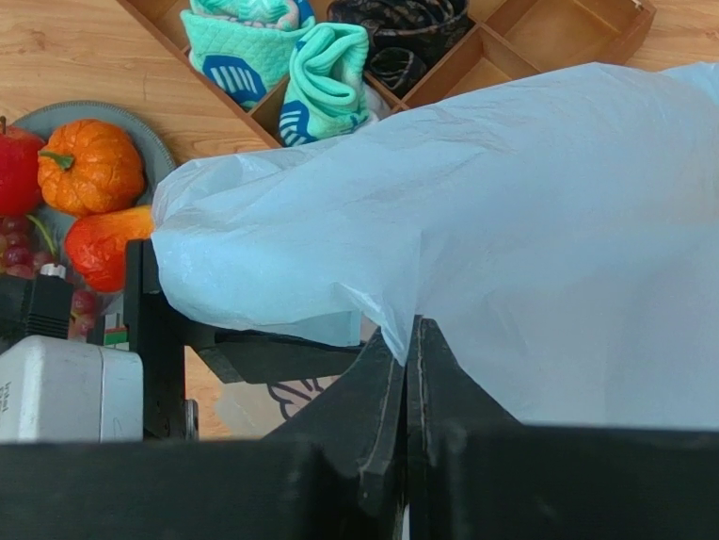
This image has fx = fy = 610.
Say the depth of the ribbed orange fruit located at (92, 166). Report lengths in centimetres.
47.9 centimetres
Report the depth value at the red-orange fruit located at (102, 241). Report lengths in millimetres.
463 millimetres
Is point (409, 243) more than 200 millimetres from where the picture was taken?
No
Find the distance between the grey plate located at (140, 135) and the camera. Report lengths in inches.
20.5 inches
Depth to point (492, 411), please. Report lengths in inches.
3.5 inches
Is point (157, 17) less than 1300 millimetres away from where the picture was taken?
Yes
